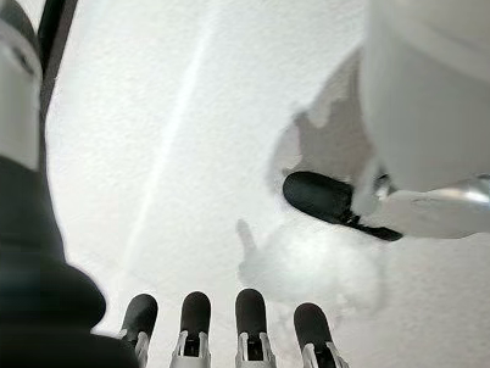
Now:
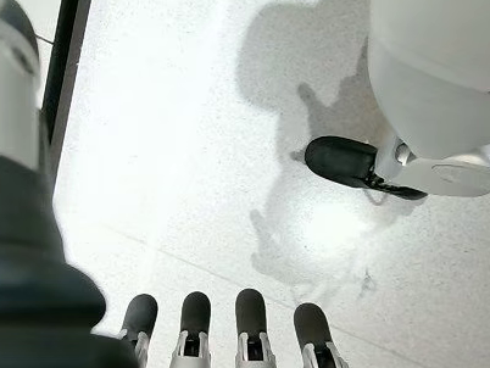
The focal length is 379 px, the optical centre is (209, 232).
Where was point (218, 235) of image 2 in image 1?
[191, 263]
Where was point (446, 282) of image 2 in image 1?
[419, 325]
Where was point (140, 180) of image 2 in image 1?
[114, 201]
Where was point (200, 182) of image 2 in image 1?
[176, 207]
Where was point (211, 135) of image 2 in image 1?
[189, 161]
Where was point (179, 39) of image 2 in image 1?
[162, 62]
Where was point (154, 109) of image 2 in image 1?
[132, 129]
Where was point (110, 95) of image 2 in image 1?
[88, 112]
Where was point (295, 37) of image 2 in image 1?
[278, 69]
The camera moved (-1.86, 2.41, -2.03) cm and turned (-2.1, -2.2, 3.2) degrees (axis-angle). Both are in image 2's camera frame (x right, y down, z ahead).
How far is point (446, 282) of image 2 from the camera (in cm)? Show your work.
Match in image 1: (419, 325)
Lens distortion: too large to triangulate
Estimated depth: about 58.6 cm
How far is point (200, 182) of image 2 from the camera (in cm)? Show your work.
Match in image 1: (176, 207)
Lens distortion: small
With the camera's turn undone = (176, 207) rotated by (2.1, 2.2, -3.2) degrees = (189, 195)
Disparity in y = 195 - 182 = 13 px
Pixels from centre = 195 - 232 = -37 px
Depth = (focal length * move down - pixels from centre * move ahead) / disparity = (379 * 2.41 - (-37) * (-2.03)) / 13 = (913.39 - 75.11) / 13 = 838.28 / 13 = 64.5 cm
